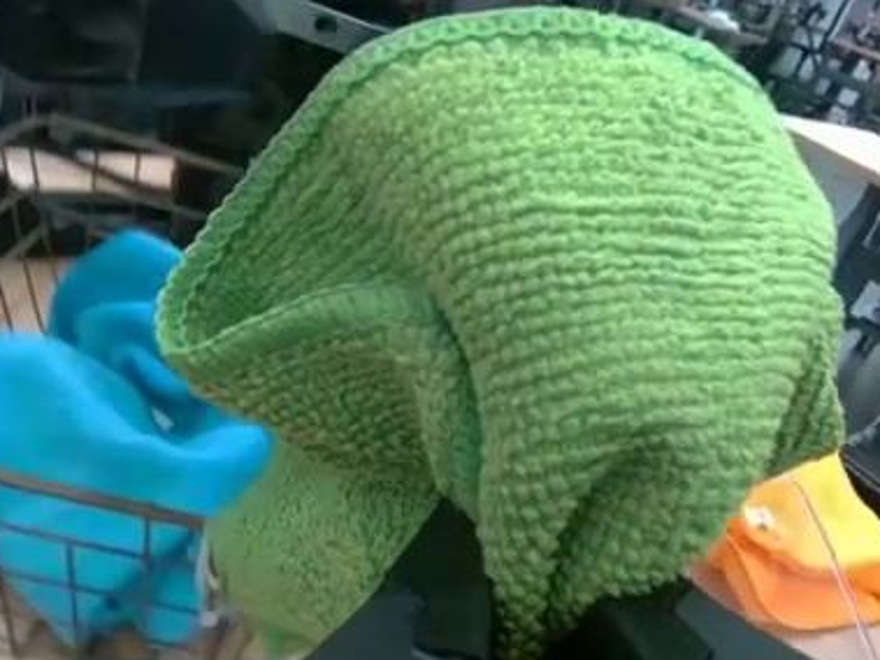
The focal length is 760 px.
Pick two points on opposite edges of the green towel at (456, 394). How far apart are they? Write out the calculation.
Actual span ≈ 11.4 cm
Endpoints: (250, 617), (750, 80)
Apparent span = √((750 - 250)² + (617 - 80)²) = 734 px
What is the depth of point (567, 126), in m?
0.085
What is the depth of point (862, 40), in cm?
448.0
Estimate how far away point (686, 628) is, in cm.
6.6
